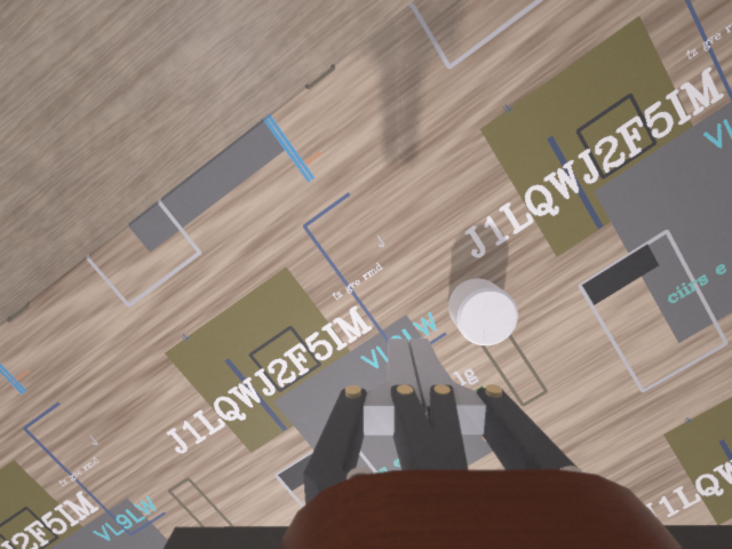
The cylinder at 483,311 appears at a camera distance of 18 cm.
Comparing how far pixel 538,90 and pixel 285,410 are from the camera, the farther is pixel 285,410.
The direct distance between pixel 48,4 and the cylinder at 483,311 works out to 101 cm.
Pixel 78,80 lies at roughly 74 cm from the camera.
Between pixel 217,81 and pixel 675,111, the object deeper in the scene is pixel 217,81.
